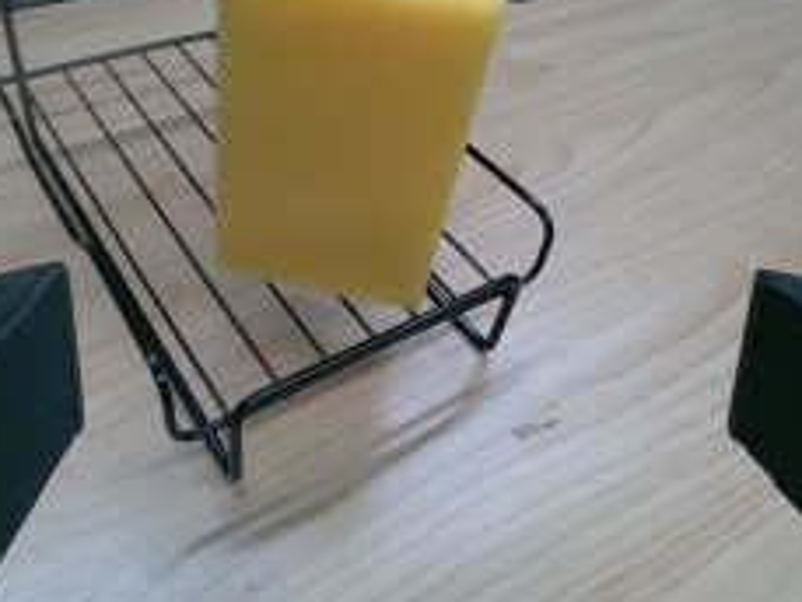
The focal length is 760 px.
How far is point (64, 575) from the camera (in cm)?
21.5
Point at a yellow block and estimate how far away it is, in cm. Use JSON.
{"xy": [362, 5], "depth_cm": 18.1}
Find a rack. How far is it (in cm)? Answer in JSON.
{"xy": [239, 334], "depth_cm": 28.1}
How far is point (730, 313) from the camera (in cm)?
31.5
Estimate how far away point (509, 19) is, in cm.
47.2
